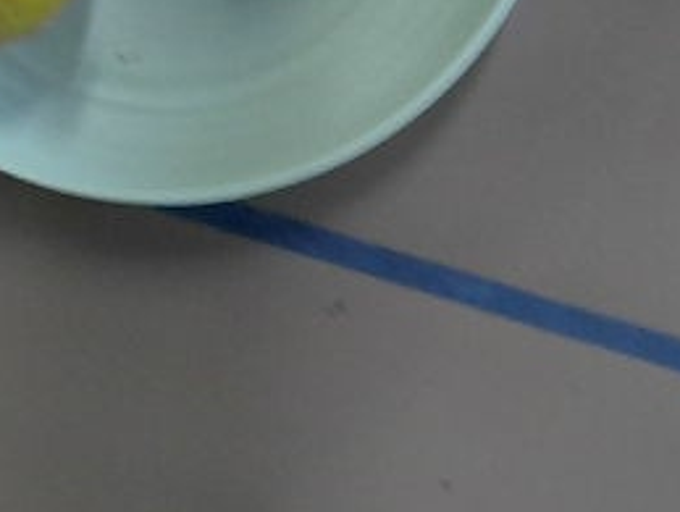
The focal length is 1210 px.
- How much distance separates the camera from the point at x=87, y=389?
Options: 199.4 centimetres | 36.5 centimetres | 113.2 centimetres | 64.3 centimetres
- 36.5 centimetres
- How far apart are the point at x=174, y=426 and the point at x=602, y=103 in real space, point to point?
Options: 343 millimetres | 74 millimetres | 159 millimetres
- 159 millimetres
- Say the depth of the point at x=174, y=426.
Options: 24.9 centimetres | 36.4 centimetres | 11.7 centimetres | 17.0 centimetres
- 36.4 centimetres
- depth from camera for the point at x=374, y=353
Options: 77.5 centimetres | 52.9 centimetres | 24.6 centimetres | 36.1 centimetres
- 36.1 centimetres
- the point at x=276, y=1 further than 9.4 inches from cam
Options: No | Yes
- Yes
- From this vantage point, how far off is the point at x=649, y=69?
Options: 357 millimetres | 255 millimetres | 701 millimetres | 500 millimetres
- 357 millimetres
